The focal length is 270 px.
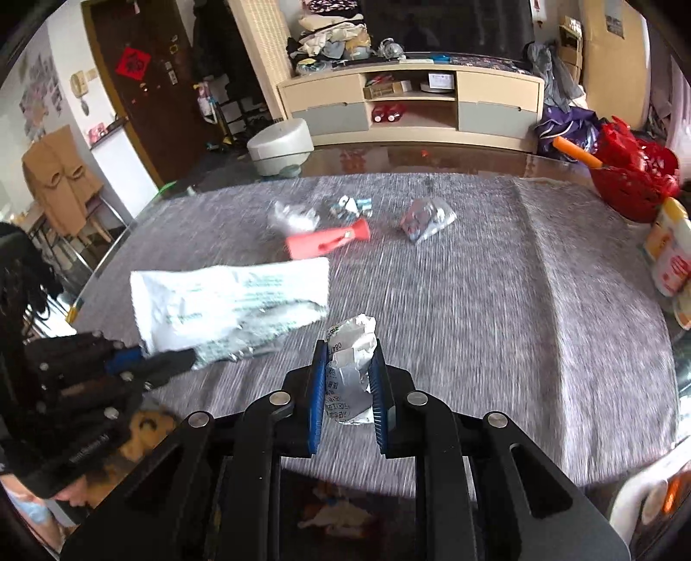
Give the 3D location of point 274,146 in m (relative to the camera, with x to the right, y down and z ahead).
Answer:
(-0.331, -0.652, 1.115)

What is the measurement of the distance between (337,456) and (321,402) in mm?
115

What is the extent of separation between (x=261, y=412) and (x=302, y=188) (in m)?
0.390

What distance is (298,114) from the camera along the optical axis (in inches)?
52.43

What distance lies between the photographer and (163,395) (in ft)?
0.727

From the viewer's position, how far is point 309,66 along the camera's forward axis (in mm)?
1206

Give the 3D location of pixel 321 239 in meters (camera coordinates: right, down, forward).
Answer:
(-0.024, -0.047, 0.279)

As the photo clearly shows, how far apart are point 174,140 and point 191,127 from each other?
254 millimetres

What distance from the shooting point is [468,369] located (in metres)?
0.188

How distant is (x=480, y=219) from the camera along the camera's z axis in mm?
290

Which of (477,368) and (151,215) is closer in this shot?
(477,368)

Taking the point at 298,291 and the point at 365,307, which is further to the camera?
the point at 365,307

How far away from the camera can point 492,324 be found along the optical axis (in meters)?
0.207

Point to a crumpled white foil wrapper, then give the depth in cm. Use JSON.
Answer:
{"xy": [350, 367], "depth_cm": 9.8}

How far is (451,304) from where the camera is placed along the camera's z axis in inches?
9.00

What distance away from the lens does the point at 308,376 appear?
9.3 centimetres

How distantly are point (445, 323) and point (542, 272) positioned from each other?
127 millimetres

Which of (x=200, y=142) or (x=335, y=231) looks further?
(x=200, y=142)
